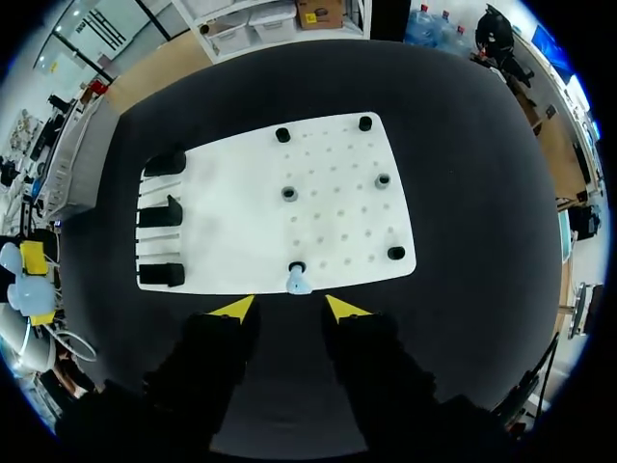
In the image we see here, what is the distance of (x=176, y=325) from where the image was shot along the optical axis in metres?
0.18

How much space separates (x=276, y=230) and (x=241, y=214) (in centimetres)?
3.6

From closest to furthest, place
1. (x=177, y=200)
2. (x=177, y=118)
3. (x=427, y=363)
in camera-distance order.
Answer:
1. (x=427, y=363)
2. (x=177, y=200)
3. (x=177, y=118)

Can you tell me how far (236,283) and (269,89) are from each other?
0.22m

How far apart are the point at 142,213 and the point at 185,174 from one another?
66 mm

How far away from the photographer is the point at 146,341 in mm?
180

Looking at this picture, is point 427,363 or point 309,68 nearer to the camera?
point 427,363

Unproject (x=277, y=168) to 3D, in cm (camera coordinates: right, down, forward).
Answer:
(-1.8, -5.2, 18.0)

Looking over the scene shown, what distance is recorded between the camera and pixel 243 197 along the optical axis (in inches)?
7.12

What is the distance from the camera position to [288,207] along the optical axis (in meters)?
0.17

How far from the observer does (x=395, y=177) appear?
0.16 meters

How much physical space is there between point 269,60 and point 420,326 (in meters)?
0.37

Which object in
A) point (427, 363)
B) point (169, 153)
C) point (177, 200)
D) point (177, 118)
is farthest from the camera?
point (177, 118)

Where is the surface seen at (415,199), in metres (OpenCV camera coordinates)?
(0.107, -0.024, 0.161)

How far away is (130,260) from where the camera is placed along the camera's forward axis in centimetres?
20.1

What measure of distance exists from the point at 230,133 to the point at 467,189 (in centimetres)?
26.1

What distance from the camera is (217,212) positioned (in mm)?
183

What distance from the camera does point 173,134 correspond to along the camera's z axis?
0.22 metres

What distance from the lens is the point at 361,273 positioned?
15.5cm

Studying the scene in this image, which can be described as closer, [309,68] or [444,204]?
[444,204]

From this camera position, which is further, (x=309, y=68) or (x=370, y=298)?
(x=309, y=68)

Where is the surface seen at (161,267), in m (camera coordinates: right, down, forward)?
(-0.131, 0.041, 0.163)

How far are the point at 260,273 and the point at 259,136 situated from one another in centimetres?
13.2
